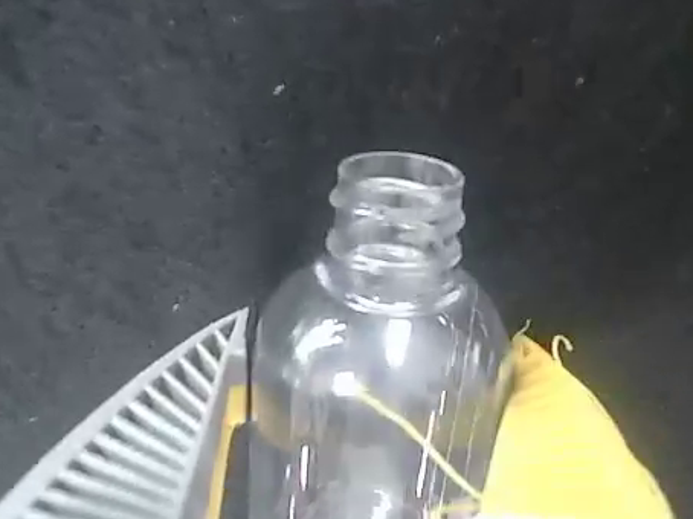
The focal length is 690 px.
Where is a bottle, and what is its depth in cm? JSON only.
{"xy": [380, 380], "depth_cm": 9.7}
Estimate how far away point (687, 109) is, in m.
0.111
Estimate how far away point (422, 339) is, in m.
0.099
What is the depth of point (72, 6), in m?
0.116
